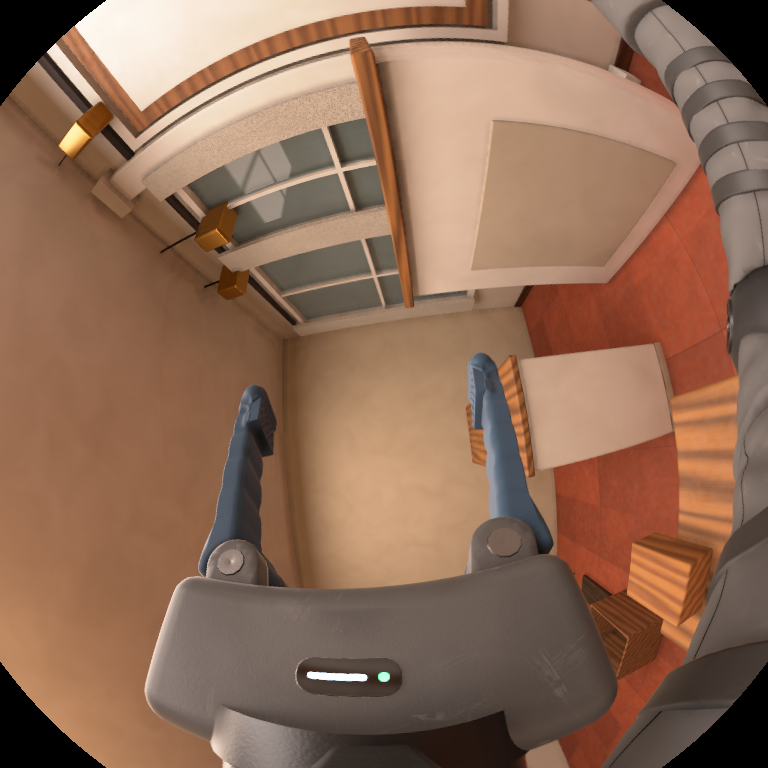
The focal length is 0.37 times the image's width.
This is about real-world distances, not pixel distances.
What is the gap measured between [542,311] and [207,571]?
10.985ft

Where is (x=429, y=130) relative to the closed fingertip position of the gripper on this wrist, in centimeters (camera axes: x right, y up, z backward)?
(15.4, 80.5, -46.7)

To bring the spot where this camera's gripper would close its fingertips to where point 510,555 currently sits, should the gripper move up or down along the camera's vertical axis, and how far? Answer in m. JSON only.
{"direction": "down", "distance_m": 0.039}

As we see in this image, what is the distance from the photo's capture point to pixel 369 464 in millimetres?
3204

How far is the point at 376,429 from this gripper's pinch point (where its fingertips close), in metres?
3.155

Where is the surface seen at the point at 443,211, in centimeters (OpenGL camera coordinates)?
(24.7, 71.6, -102.0)

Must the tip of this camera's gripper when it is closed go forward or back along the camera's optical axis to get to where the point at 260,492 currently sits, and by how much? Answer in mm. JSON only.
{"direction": "back", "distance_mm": 61}

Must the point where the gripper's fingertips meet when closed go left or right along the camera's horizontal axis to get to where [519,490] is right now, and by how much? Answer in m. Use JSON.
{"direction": "right", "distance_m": 0.053}

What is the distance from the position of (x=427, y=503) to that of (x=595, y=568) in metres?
1.970

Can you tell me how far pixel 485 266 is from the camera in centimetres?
140.0

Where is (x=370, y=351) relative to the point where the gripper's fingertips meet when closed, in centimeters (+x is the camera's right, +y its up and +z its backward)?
(-15.7, 40.7, -334.3)

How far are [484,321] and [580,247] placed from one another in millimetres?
2217

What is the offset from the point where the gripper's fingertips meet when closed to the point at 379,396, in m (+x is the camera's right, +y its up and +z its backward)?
(-0.043, -0.144, -3.195)

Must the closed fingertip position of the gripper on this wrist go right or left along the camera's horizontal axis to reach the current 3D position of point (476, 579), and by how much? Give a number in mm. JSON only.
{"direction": "right", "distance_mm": 29}

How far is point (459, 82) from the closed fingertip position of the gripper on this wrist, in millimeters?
931

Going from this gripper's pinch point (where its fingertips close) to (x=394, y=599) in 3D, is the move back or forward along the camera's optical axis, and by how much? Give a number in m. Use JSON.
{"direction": "back", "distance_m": 0.131}

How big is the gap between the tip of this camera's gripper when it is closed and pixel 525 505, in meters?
0.120

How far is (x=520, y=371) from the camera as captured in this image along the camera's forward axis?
1.211m

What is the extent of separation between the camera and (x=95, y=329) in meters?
1.046

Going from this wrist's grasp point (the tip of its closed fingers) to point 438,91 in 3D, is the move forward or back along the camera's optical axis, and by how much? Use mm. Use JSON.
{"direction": "forward", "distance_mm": 322}
